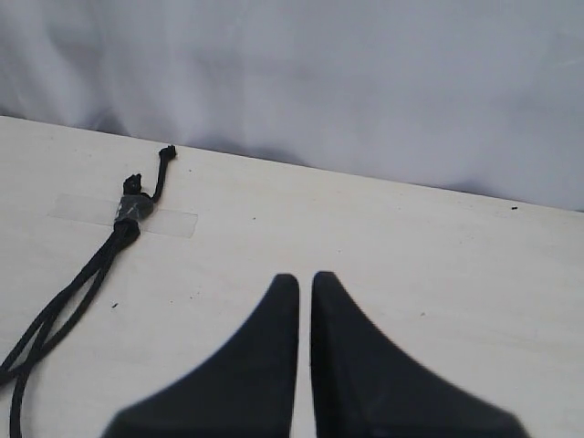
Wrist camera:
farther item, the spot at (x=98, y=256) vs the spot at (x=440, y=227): the spot at (x=440, y=227)
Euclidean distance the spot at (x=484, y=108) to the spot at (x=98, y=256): 386 millimeters
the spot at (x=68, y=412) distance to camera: 318 millimeters
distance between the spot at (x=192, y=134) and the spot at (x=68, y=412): 315 millimeters
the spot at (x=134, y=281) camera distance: 398 millimeters
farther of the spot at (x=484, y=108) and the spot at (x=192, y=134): the spot at (x=192, y=134)
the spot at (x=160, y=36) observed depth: 450 millimeters
